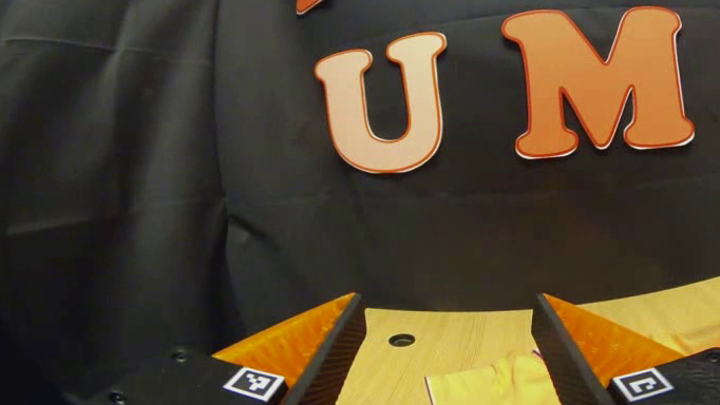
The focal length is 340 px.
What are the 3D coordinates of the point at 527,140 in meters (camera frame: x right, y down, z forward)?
(0.315, -0.130, 0.572)

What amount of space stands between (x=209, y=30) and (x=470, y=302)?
1.063 m

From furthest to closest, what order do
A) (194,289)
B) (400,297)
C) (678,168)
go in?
(400,297), (194,289), (678,168)

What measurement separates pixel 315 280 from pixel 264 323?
0.196m

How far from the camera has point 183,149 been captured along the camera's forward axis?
72.8 cm

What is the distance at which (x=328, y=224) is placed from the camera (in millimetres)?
810

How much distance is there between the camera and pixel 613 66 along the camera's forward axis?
1.466 ft

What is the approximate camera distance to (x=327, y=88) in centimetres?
74.8

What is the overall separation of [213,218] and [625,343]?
0.833 m

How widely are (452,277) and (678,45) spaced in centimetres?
76.0

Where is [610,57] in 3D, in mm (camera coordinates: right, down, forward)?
(457, -302, 444)

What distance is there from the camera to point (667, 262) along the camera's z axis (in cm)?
49.9

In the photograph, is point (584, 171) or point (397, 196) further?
point (397, 196)

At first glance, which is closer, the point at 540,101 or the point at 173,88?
the point at 540,101

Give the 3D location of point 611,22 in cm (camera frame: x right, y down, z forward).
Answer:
(46.2, -38.5, 41.9)

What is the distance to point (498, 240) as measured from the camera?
0.664 m

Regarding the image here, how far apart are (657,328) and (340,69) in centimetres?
92.1

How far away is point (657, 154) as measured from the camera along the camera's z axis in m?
0.457

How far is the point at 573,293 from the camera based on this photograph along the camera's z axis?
0.617 metres

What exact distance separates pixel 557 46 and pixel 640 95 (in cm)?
19.8

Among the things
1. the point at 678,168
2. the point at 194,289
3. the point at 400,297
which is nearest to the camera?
the point at 678,168

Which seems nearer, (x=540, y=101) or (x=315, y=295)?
(x=540, y=101)

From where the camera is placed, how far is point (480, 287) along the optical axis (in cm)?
70.9
